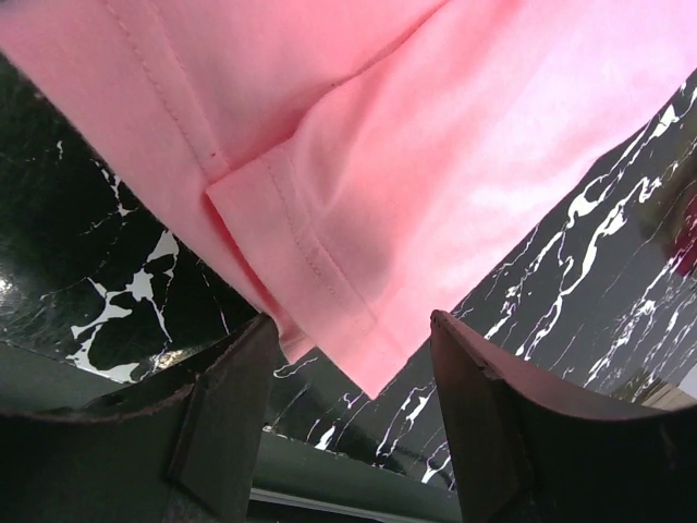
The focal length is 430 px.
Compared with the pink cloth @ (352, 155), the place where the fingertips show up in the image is lower.
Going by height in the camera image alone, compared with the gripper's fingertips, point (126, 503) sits lower.
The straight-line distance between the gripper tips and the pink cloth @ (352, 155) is 0.057 m.
